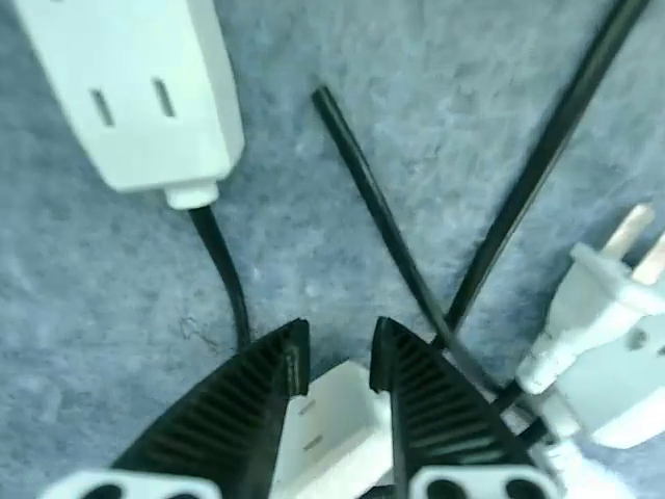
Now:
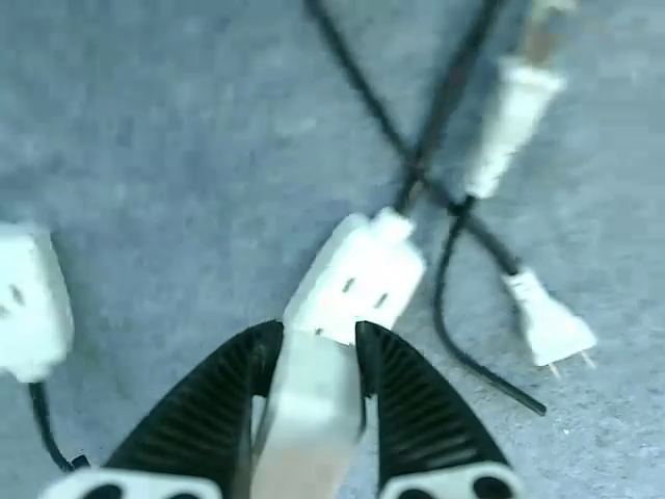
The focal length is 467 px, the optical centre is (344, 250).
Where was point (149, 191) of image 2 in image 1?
[153, 364]
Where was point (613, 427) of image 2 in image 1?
out of view
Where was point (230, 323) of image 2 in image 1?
hidden
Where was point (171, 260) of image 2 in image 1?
hidden
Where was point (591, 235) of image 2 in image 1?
hidden
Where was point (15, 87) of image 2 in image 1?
[14, 276]
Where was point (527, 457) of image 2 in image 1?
out of view
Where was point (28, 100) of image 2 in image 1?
[28, 287]
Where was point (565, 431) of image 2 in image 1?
out of view
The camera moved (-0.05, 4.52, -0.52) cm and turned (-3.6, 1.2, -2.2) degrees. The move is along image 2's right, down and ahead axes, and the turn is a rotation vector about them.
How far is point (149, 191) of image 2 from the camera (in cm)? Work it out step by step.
Match in image 1: (153, 364)
Lens distortion: small
Without the rotation = (153, 364) rotated by (3.6, -1.2, 2.2) degrees = (140, 327)
Shift in y = 327 − 191 = 136 px
Pixels from centre = 327 − 250 = 77 px
Depth = (focal length × move down − pixels from centre × move ahead) ÷ shift = (467 × 4.52 − 77 × (-0.52)) ÷ 136 = (2110.84 − (-40.04)) ÷ 136 = 2150.88 ÷ 136 = 15.8 cm
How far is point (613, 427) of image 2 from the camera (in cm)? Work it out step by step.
Match in image 1: out of view, so can't triangulate
Estimated depth ≈ 21.9 cm
